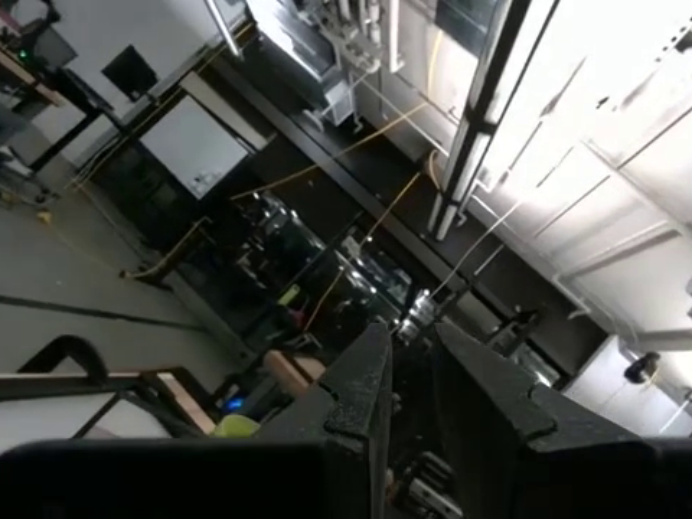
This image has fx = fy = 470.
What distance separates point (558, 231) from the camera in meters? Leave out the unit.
4.04
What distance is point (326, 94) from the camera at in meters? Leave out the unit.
4.46
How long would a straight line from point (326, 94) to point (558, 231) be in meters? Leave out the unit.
2.49
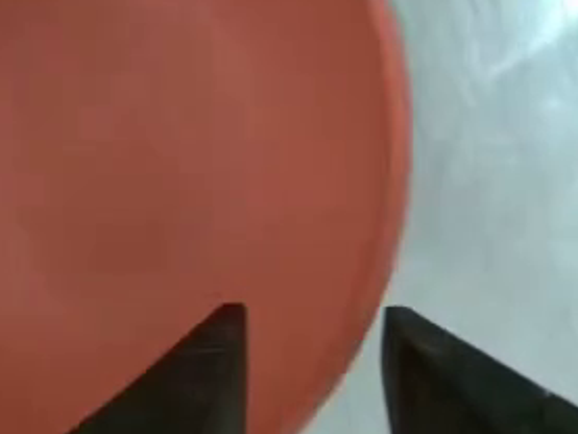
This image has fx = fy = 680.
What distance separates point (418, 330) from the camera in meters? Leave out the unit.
0.09
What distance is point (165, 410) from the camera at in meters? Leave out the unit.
0.07
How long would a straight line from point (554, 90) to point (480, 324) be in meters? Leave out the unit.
0.08
